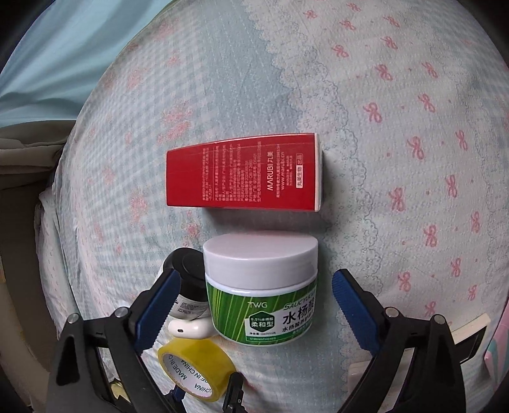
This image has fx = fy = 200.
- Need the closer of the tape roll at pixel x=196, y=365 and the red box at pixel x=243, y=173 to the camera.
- The red box
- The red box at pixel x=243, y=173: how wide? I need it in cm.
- 4.0 cm
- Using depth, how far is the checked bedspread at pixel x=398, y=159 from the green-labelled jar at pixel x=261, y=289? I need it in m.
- 0.118 m
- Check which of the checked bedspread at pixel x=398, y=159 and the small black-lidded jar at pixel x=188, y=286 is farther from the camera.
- The small black-lidded jar
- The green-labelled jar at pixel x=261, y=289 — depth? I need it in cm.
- 8.6 cm
